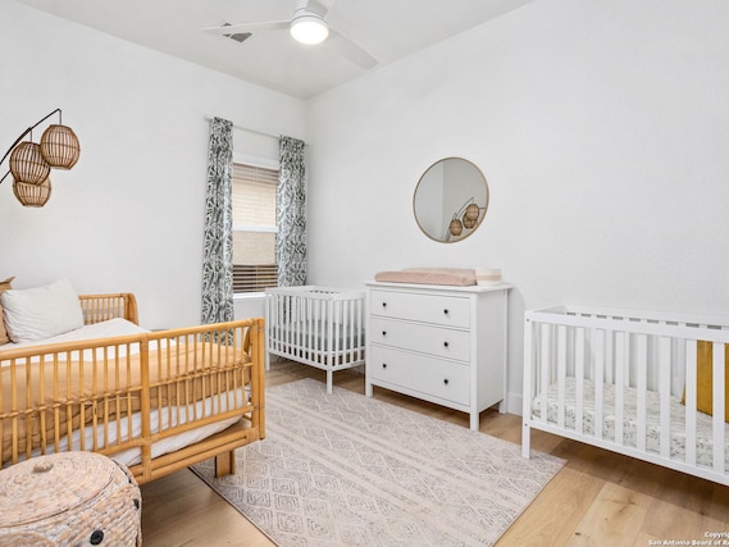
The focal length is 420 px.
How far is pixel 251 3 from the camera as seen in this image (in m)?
2.70

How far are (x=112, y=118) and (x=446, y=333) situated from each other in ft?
9.74

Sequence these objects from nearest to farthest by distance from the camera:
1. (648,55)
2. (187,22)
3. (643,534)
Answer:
(643,534), (648,55), (187,22)

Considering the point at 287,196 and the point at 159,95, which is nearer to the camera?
the point at 159,95

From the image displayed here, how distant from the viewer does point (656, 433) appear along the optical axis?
6.30ft

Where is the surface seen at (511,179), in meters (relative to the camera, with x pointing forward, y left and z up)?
(2.96, -1.02, 0.65)

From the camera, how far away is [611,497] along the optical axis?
6.28 feet

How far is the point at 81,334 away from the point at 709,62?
3782 mm

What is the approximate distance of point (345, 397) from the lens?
321 centimetres

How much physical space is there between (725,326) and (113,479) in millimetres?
2727

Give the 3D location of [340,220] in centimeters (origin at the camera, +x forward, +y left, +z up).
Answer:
(414, 25, 52)

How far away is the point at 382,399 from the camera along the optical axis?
3.20 m

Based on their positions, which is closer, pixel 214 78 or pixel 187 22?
pixel 187 22

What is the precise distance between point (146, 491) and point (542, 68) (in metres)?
3.31

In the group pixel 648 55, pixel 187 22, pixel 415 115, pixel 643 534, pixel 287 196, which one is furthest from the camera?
pixel 287 196

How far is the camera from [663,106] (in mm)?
2365

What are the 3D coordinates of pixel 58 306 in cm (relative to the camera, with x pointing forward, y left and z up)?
(254, 191, -21)

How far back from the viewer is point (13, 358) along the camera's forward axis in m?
1.30

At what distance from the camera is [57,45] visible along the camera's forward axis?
9.48 feet

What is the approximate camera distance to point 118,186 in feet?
10.5

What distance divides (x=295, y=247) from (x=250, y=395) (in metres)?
2.44

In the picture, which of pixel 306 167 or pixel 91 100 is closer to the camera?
pixel 91 100

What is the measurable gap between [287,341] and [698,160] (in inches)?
119
